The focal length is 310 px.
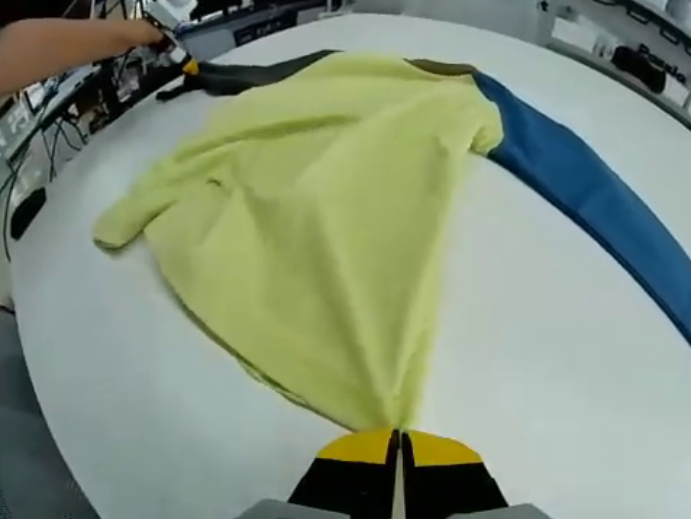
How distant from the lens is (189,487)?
97 mm

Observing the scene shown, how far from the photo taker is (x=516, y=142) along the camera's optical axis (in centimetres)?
22.1

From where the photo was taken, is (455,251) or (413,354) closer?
(413,354)

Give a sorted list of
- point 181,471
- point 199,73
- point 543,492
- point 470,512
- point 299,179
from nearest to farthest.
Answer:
point 470,512
point 543,492
point 181,471
point 299,179
point 199,73

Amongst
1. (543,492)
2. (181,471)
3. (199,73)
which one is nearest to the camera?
(543,492)

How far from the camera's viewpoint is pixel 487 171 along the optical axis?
0.206m

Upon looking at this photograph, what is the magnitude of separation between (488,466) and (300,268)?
0.129 meters

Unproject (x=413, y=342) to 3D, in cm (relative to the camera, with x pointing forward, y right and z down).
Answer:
(13.0, 3.0, 3.7)

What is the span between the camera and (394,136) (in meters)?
0.218

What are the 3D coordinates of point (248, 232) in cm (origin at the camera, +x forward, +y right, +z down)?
(17.7, -5.8, -1.7)

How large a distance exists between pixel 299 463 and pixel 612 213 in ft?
0.883

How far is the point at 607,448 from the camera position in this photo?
0.084 m

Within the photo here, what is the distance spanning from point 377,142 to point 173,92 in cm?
43.5

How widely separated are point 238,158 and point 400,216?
0.457 ft

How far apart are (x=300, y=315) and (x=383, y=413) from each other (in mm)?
60

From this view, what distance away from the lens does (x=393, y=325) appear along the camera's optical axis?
134 millimetres

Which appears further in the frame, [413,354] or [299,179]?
[299,179]

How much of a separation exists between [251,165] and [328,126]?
6.9 cm

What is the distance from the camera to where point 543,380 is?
113 mm

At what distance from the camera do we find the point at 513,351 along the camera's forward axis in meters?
0.124

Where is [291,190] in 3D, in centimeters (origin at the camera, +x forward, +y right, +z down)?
(18.4, -3.3, -4.2)

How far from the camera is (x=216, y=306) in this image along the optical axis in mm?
151

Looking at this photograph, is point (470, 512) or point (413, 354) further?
point (413, 354)
